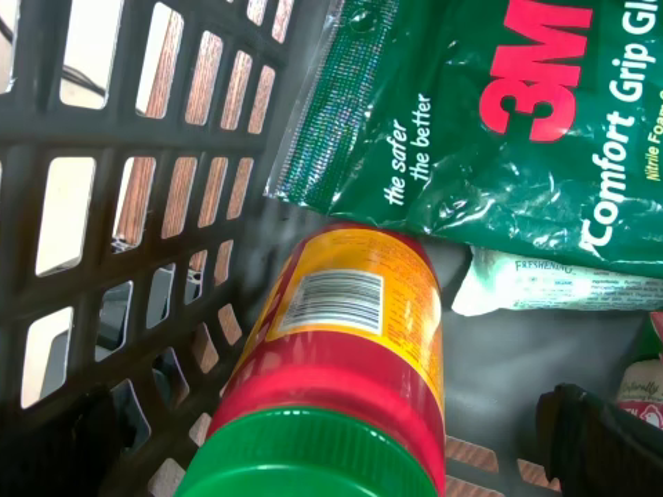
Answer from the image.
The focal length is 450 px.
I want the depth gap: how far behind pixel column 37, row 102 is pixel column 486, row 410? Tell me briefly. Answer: Something like 133 millimetres.
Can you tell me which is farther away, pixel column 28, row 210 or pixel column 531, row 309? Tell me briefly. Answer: My answer is pixel column 531, row 309.
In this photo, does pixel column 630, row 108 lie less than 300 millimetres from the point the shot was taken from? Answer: yes
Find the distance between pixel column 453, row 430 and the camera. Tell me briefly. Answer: 206 millimetres or so.
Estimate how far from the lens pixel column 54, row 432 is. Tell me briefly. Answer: Its depth is about 75 millimetres.
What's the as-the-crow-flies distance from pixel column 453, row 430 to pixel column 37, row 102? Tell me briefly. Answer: ~200 millimetres
